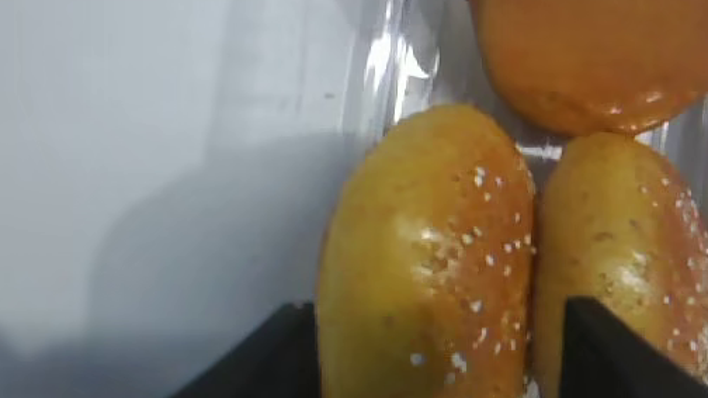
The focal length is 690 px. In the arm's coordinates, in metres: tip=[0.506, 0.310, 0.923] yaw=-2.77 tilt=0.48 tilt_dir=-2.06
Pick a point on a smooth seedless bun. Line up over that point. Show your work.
Smooth seedless bun: at (624, 9)
Spot straight below the gripper: (408, 353)
Offset right in the picture ≈ 0.076 m
Offset up in the picture ≈ 0.080 m
Picture right, in the arm's axes = (cos(yaw), sin(yaw)) = (cos(-2.77), sin(-2.77)) = (-0.932, -0.363)
Picture up, in the arm's axes = (-sin(yaw), cos(yaw)) = (0.363, -0.932)
Move = offset right × picture right + offset up × picture up = 0.076 × (-0.932, -0.363) + 0.080 × (0.363, -0.932) = (-0.042, -0.102) m
New position = tip + move = (0.506, 0.310) + (-0.042, -0.102) = (0.464, 0.208) m
Distance to move = √((-0.042)² + (-0.102)²) = 0.110 m
Lined up to begin with (within 0.02 m)? 0.110 ≥ 0.02, so no
